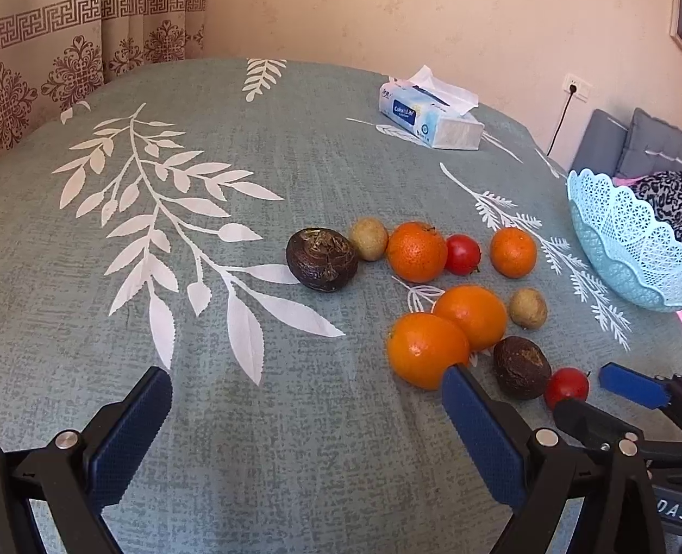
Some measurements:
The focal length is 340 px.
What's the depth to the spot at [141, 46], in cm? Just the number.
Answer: 45.7
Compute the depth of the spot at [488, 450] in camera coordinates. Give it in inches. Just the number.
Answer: 3.0
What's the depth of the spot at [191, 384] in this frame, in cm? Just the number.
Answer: 13.4
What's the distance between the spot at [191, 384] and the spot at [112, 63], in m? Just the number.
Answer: 0.620
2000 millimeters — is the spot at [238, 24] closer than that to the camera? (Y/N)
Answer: Y
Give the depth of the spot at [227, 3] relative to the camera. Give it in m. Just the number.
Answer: 0.781
